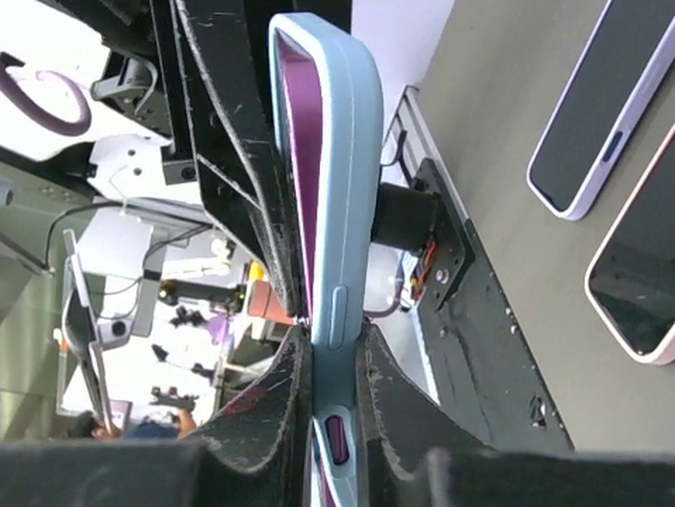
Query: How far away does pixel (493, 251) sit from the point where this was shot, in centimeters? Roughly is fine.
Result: Roughly 44 centimeters.
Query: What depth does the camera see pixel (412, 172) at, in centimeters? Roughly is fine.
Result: Looks like 69 centimeters.
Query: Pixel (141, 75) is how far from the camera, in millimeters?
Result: Approximately 310 millimeters.
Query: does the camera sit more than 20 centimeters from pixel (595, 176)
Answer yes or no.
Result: Yes.
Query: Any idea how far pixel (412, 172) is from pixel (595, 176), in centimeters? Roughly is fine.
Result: Somewhere around 38 centimeters.
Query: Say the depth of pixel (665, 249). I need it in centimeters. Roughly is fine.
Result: Estimated at 26 centimeters.
